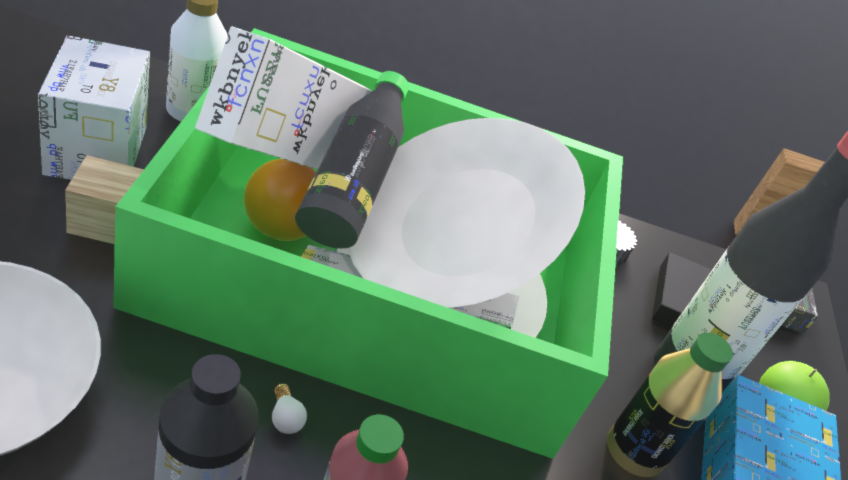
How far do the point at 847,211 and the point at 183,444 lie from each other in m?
2.803

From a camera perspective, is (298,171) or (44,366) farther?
(298,171)

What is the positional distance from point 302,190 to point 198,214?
0.118 metres

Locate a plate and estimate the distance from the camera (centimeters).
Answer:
(471, 212), 77.6 centimeters

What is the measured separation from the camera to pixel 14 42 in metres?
0.964

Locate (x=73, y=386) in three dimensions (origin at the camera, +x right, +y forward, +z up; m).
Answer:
(-0.265, 0.656, -0.111)

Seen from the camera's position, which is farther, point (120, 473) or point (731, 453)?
point (731, 453)

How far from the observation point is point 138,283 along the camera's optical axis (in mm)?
717

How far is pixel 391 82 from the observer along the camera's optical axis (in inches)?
31.68

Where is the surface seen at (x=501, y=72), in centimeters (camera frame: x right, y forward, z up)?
(26.2, 293.8, 56.7)

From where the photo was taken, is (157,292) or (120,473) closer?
(120,473)

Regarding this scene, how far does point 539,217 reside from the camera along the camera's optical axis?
0.748 m

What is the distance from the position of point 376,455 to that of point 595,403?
30.2 cm

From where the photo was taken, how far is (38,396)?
0.663 metres

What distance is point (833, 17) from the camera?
13.302ft

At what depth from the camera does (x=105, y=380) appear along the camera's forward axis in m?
0.693

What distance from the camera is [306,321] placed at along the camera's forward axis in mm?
703

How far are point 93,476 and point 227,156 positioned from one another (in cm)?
37.5
